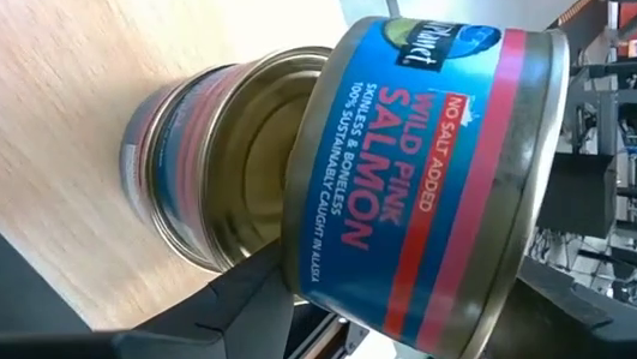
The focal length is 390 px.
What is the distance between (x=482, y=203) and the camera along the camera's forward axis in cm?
6.8

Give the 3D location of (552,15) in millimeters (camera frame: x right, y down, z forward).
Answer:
(1816, -1278, 2889)

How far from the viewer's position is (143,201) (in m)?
0.150

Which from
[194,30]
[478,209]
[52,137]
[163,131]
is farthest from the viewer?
[194,30]

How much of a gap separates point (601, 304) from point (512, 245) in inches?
0.67

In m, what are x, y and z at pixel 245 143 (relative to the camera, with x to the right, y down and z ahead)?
(-0.020, -0.010, 0.112)

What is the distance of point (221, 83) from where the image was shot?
119 mm

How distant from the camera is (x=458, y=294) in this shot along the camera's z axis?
0.072m

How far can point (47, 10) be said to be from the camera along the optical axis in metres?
0.149

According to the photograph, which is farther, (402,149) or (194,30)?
(194,30)

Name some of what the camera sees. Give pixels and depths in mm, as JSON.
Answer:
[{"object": "blue salmon can", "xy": [425, 184], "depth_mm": 71}]

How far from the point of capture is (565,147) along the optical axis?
9.864 ft

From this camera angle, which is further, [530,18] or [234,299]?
[530,18]

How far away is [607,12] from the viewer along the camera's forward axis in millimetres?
3716

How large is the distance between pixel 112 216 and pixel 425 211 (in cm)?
14.6

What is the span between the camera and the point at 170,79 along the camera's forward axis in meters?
0.179

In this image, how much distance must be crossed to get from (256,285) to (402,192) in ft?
0.108

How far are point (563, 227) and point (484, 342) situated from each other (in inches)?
141.73
